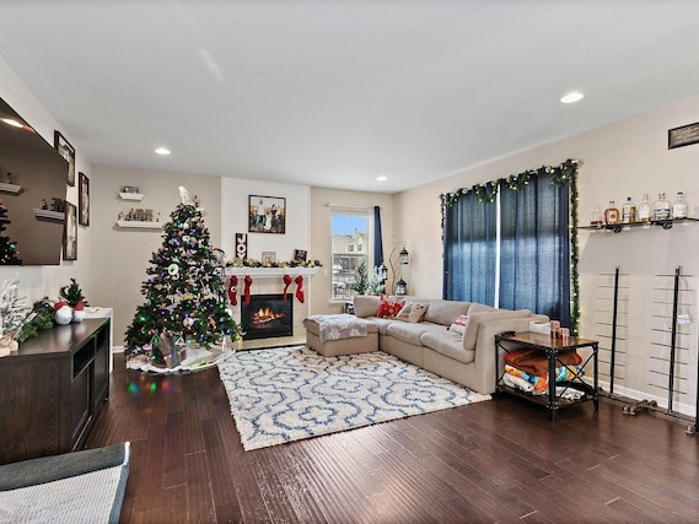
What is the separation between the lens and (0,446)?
2076 millimetres

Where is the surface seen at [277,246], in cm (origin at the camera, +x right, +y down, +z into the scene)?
(-127, -28, 645)

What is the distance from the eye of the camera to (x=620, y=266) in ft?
12.3

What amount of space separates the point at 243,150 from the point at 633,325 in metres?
4.70

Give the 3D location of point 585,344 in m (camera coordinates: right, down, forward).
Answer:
(2.17, 0.76, 3.43)

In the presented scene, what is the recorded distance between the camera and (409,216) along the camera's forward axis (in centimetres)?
703

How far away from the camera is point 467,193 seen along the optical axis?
18.4ft

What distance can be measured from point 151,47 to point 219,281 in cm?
293

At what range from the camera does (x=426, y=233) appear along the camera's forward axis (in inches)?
258

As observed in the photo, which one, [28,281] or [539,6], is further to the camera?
[28,281]

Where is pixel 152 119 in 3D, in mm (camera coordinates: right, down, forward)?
(-1969, -1427, 3678)

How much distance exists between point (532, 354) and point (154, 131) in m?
4.63

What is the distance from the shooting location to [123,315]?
5.49m

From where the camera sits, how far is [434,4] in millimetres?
2027

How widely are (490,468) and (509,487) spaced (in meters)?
0.22

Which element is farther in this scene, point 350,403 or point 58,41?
point 350,403

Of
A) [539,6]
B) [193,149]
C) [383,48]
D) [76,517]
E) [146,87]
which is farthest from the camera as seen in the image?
[193,149]

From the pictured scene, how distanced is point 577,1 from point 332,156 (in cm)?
325

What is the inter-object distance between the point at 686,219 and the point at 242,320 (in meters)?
5.60

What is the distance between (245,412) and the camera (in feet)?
10.6

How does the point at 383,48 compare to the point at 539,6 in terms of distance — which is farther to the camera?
the point at 383,48

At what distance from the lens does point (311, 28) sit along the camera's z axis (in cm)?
224

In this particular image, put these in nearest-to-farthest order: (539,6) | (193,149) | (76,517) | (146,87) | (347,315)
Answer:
(76,517), (539,6), (146,87), (193,149), (347,315)
